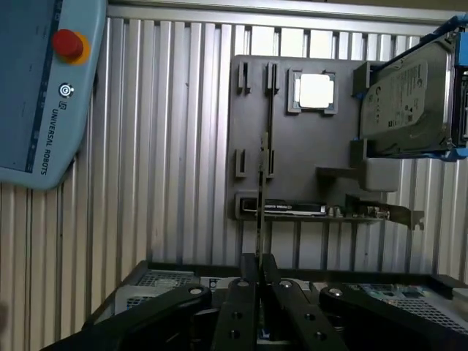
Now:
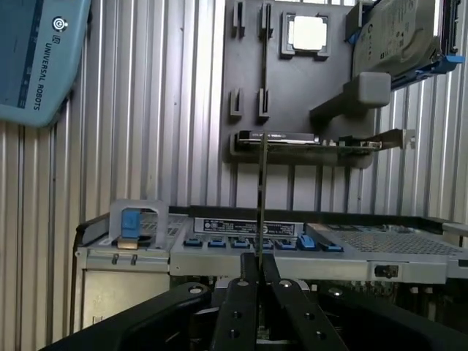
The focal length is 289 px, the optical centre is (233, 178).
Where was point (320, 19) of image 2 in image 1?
[327, 76]
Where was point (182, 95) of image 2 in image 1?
[187, 152]
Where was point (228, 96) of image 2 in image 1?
[233, 157]
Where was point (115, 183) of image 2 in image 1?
[121, 240]
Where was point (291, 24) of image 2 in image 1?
[297, 82]
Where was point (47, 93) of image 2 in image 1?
[53, 158]
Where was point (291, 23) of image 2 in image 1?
[297, 80]
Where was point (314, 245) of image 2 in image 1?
hidden
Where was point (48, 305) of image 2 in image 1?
out of view
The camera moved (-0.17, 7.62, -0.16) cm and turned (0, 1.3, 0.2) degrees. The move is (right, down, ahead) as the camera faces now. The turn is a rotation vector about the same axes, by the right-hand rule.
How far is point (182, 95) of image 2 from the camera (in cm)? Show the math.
Match in image 1: (187, 152)
Lens distortion: small
Corrected for the turn = (187, 152) rotated by (0, -1.3, -0.2) degrees = (180, 152)
Shift in y = 152 - 95 = 57 px
Pixels from centre = 152 - 178 = -26 px
Depth = (focal length * move down - pixels from centre * move ahead) / shift = (289 * 7.62 - (-26) * (-0.16)) / 57 = (2202.18 - 4.16) / 57 = 2198.02 / 57 = 38.6 cm
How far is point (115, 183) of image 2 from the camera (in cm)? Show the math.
Match in image 1: (121, 240)
Lens distortion: small
Corrected for the turn = (121, 240) rotated by (0, -1.3, -0.2) degrees = (114, 241)
Shift in y = 241 - 183 = 58 px
Pixels from centre = 241 - 178 = 63 px
Depth = (focal length * move down - pixels from centre * move ahead) / shift = (289 * 7.62 - 63 * (-0.16)) / 58 = (2202.18 - (-10.08)) / 58 = 2212.26 / 58 = 38.1 cm
